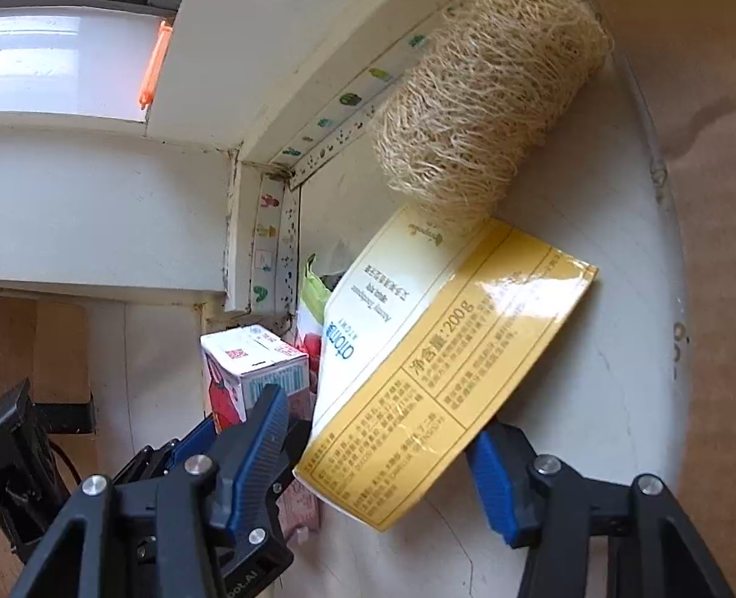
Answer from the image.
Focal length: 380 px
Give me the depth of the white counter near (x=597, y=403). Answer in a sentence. It's about 8.9 centimeters away.
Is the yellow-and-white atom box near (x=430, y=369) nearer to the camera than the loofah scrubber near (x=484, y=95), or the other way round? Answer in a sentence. It looks like the loofah scrubber is nearer.
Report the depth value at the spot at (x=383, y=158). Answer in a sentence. That's 10.8 centimeters.
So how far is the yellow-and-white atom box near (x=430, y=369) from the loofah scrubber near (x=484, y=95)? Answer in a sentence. My estimate is 7.8 centimeters.
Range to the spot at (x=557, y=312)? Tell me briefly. Maybe 9.4 centimeters.
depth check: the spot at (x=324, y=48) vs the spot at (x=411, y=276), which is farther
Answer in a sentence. It would be the spot at (x=324, y=48).
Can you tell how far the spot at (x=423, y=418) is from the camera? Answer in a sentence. It's 10.4 centimeters away.
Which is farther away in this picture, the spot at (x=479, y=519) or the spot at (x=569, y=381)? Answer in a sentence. The spot at (x=479, y=519), it's more distant.
